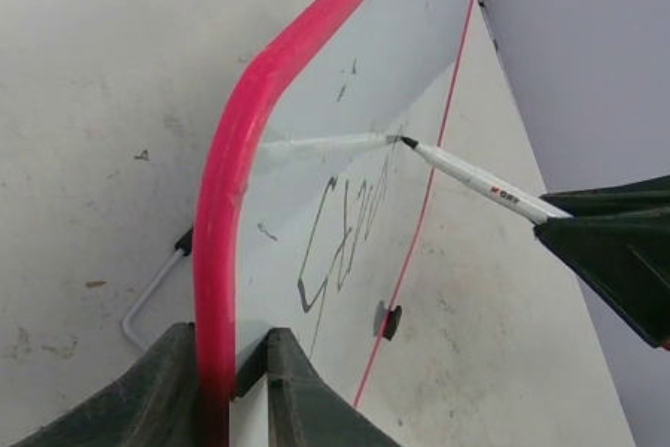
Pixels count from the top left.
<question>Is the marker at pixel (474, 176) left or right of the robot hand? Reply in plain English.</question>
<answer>From the hand's current position, the marker at pixel (474, 176) is to the right.</answer>
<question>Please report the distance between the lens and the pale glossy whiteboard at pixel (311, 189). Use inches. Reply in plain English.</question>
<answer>The pale glossy whiteboard sits 6.0 in from the camera.</answer>
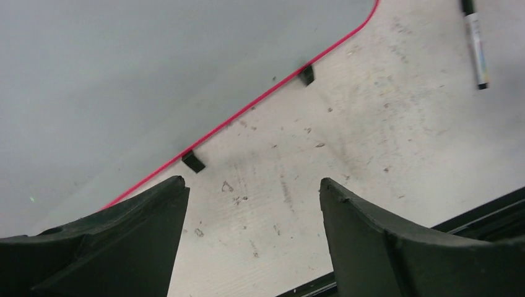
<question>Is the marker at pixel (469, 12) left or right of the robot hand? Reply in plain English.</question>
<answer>From the hand's current position, the marker at pixel (469, 12) is to the right.</answer>
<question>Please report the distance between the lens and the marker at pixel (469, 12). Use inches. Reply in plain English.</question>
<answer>The marker at pixel (469, 12) sits 13.7 in from the camera.</answer>
